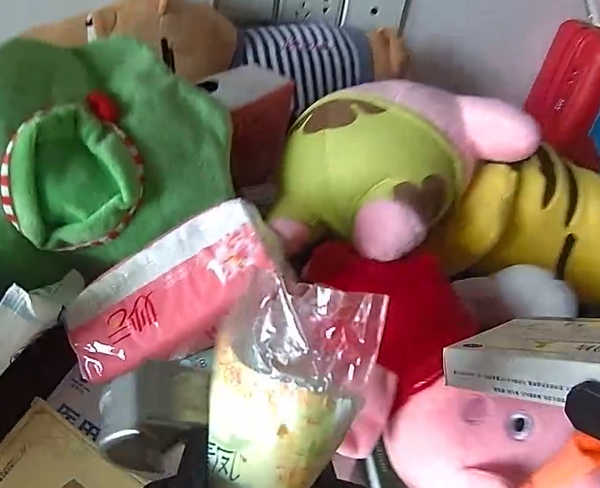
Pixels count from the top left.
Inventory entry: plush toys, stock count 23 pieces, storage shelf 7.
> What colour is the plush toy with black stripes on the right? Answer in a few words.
Yellow
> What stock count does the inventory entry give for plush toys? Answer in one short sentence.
The stock count is 23 pieces.
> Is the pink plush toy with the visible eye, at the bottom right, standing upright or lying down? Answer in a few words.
Lying down
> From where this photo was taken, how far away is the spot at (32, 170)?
around 22.5 cm
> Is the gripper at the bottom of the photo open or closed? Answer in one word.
Open
